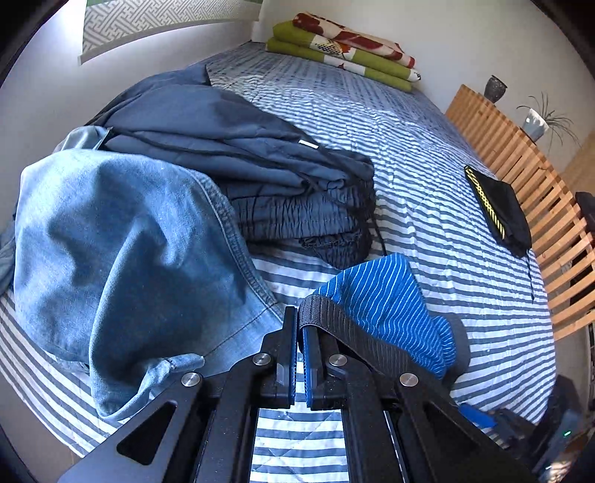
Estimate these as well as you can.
(1) Between the ribbed black waistband at (334, 323) and the striped bed cover at (427, 149), which is nearer the lens?
A: the ribbed black waistband
B: the striped bed cover
Solution: A
(2) Is the surface at (314, 376) more remote from the camera than the surface at (236, 76)?
A: Yes
B: No
Solution: B
(3) I'd like the distance from the camera to the surface at (256, 381).
A: 68 mm
B: 114 mm
C: 191 mm
Solution: A
(4) Compute the depth of the surface at (335, 269) in camera coordinates.
A: 368 mm
B: 236 mm
C: 151 mm
Solution: B
(5) Find the distance between the surface at (380, 161) and the camera.
A: 363 mm
B: 634 mm
Solution: A
(6) Tell me the distance between the camera and the surface at (346, 384).
A: 30 mm
B: 140 mm
C: 302 mm
D: 64 mm
Solution: D
